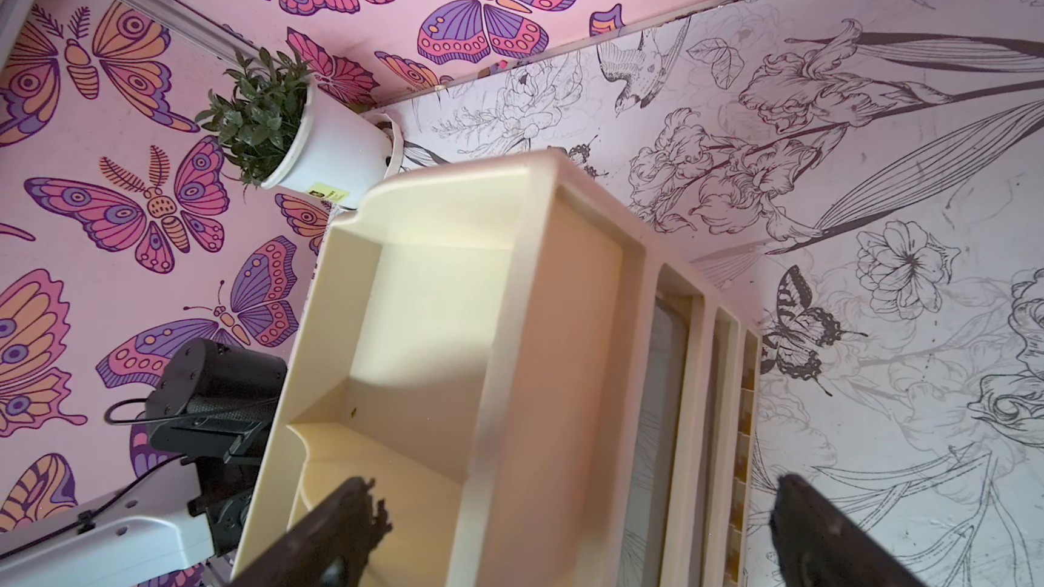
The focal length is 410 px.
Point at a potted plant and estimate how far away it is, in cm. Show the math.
Position in the image: (296, 143)
Endpoints: (261, 187), (327, 95)
Apparent size = √((327 - 261)² + (187 - 95)²) = 113 px
True size ≈ 14.7 cm
Depth = focal length · true size / apparent size = 410 · 14.7 / 113 = 53.3 cm
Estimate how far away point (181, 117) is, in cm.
63.1
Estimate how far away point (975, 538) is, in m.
0.23
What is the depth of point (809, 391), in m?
0.29
